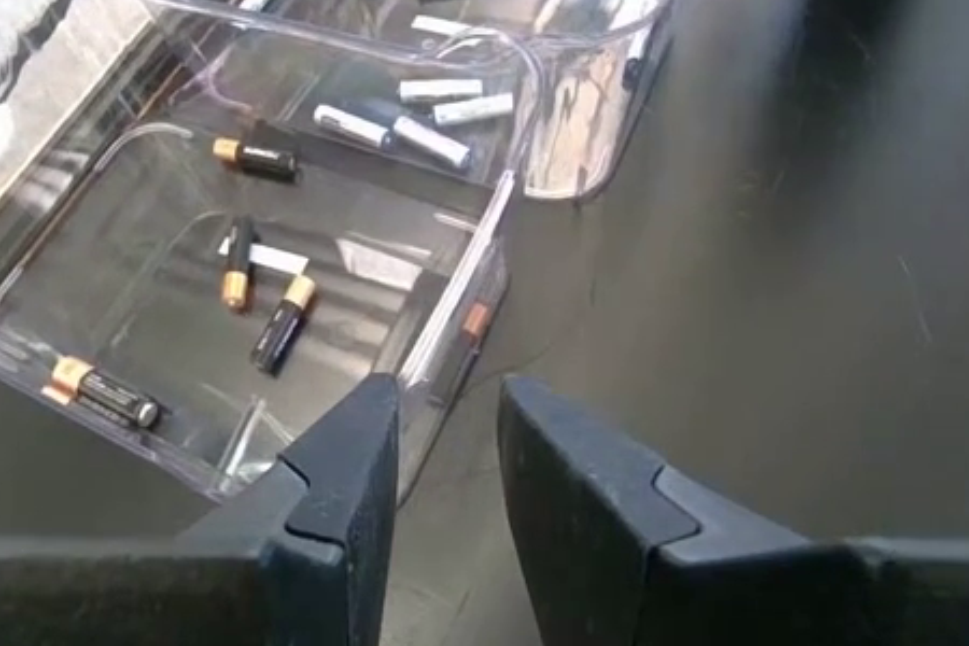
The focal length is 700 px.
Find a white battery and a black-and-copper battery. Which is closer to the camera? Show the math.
White battery: at (438, 145), depth ≈ 33.1 cm
Black-and-copper battery: at (281, 332), depth ≈ 30.0 cm
Comparison: 30.0 < 33.1
Closer to the camera: black-and-copper battery
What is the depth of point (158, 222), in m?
0.351
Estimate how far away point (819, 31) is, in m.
0.339
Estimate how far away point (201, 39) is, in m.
0.331
